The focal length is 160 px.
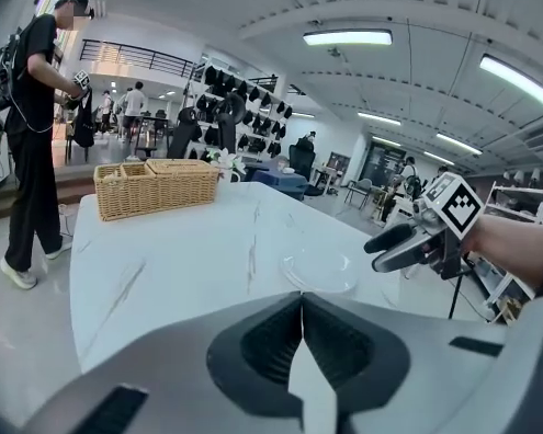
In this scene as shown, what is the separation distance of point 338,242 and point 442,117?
461.7 cm

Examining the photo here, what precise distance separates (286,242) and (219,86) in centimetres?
283.5

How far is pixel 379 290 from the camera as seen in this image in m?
0.279

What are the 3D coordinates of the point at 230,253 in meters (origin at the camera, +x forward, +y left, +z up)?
(0.313, 0.078, -0.070)

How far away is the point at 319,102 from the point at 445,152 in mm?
4324

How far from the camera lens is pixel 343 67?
2.378 metres

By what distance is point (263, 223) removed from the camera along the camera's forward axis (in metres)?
0.454

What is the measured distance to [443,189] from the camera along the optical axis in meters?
0.161

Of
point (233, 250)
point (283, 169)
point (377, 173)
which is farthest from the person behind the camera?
point (377, 173)

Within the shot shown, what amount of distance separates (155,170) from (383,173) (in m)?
5.469

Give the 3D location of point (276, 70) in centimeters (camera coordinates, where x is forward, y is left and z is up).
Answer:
(309.7, -0.1, 343.3)

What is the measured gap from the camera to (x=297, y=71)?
3.192 m

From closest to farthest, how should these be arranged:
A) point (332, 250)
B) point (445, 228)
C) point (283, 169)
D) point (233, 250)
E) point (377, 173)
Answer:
point (445, 228)
point (233, 250)
point (332, 250)
point (283, 169)
point (377, 173)

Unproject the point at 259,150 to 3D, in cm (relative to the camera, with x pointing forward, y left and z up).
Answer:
(341.1, 28.4, 142.1)

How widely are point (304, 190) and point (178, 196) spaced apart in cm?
177.1

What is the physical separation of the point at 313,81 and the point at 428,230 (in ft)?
15.575

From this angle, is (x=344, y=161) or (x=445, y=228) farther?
(x=344, y=161)

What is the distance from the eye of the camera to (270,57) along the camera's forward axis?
272.9 cm

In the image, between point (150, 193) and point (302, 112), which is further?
point (302, 112)

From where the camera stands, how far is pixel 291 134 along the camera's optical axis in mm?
4926

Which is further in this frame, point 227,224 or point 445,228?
point 227,224

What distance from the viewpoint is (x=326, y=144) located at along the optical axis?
4592 millimetres

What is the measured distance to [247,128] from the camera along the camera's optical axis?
2898 mm
